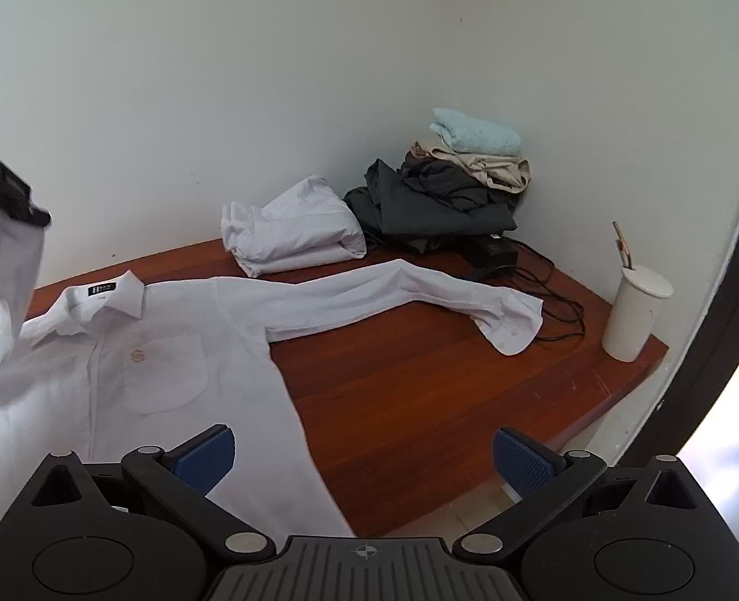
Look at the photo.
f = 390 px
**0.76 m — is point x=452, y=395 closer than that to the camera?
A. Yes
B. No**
A

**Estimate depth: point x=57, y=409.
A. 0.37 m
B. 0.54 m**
A

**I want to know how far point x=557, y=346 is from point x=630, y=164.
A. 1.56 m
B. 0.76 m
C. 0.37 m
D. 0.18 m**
C

